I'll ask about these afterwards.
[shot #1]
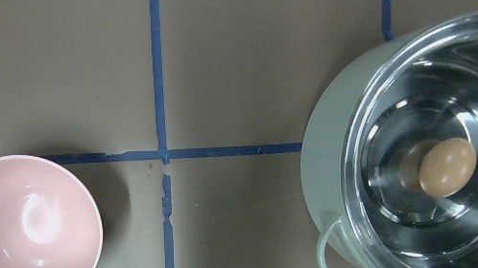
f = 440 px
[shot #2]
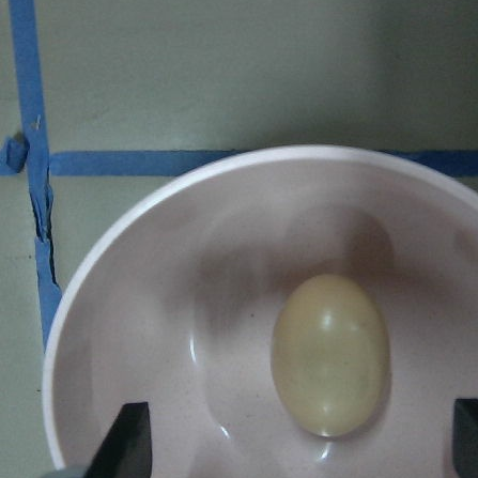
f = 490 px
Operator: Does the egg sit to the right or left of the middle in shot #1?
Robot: Right.
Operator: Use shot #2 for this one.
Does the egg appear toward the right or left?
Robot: Right.
